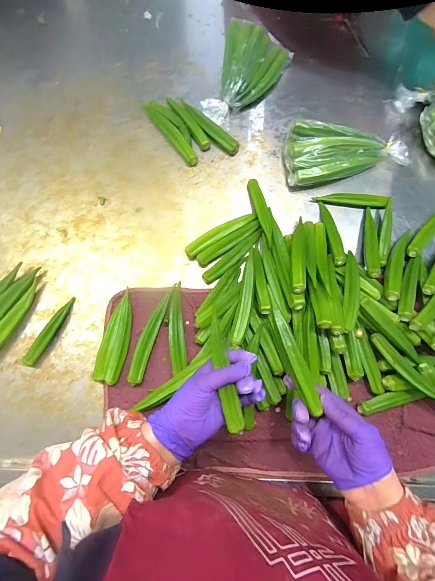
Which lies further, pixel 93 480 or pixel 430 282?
pixel 430 282

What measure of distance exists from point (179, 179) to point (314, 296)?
319mm

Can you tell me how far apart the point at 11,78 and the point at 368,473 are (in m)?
0.86

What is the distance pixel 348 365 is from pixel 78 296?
1.459 ft

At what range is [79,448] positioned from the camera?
29.4 cm

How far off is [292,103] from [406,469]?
0.66 metres

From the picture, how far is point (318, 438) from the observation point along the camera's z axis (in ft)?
1.09

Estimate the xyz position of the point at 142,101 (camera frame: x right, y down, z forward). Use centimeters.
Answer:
(-14.3, -36.0, 54.7)

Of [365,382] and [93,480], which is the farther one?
[365,382]

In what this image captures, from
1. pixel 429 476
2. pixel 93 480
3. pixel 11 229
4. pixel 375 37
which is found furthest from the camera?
pixel 375 37

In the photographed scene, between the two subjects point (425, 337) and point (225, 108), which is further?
point (225, 108)

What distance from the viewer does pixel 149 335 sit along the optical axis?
444 mm

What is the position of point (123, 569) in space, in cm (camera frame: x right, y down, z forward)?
(-5.1, 15.2, 15.8)

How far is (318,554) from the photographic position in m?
0.21

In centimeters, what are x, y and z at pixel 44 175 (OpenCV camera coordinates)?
(-31.7, -21.1, 52.4)

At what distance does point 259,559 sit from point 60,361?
0.39m

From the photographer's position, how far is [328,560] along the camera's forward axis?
8.31 inches

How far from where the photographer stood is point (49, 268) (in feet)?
1.61

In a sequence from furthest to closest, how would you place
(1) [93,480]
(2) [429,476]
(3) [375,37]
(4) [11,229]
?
1. (3) [375,37]
2. (4) [11,229]
3. (2) [429,476]
4. (1) [93,480]

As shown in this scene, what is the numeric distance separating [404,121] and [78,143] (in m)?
0.66

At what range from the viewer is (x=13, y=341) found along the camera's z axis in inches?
18.29

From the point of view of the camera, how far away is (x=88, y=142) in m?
0.54

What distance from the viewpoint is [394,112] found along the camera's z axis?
55.4 centimetres
